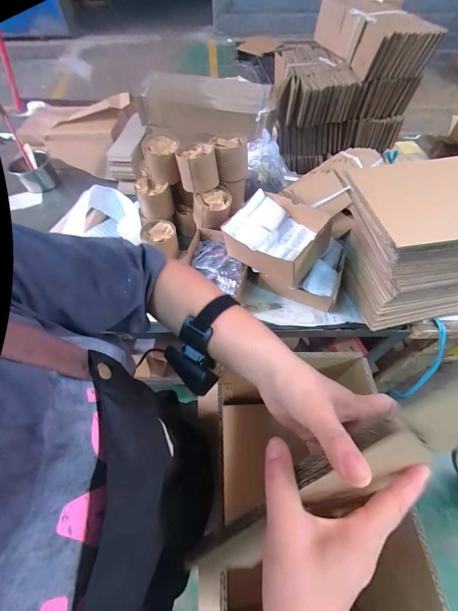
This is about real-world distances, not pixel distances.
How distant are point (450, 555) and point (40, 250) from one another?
151.0 centimetres

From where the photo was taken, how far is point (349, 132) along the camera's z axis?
812mm

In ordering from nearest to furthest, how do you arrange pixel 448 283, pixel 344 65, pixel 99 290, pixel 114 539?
pixel 114 539 < pixel 99 290 < pixel 448 283 < pixel 344 65

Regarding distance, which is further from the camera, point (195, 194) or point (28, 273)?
point (195, 194)

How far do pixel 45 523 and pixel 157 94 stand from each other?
1040 mm

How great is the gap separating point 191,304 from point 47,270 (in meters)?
0.136

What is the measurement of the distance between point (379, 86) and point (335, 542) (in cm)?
96.7

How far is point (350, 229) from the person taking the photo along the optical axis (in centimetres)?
67.6

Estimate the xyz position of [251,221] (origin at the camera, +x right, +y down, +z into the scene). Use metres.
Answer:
(0.053, -0.196, 0.634)

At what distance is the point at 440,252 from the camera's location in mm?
464

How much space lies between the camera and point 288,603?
0.172 meters

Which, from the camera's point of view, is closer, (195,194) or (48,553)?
(48,553)

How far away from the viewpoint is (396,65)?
67.2 centimetres

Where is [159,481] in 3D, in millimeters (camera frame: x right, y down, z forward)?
(-63, 159, 256)

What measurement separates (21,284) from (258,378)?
219 mm

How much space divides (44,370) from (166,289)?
0.147 meters

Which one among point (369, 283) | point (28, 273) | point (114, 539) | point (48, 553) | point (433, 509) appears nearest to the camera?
point (48, 553)

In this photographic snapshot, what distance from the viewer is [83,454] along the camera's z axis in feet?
0.598

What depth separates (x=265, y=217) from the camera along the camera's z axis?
629 millimetres

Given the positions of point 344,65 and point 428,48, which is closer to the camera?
point 428,48

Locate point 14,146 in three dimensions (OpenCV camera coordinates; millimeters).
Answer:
(-901, -669, 1163)

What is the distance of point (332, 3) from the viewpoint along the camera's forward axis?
2.657 feet

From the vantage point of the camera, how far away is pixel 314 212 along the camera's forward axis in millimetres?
601
